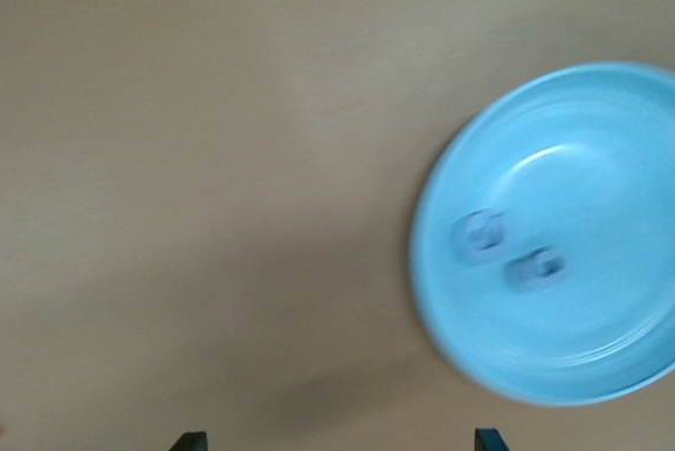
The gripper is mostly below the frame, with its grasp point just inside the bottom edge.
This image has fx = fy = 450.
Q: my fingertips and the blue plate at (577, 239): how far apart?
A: Around 198 mm to the blue plate at (577, 239).
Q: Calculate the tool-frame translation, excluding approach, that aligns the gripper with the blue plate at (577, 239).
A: It's 140 mm right and 67 mm up in the gripper's frame.
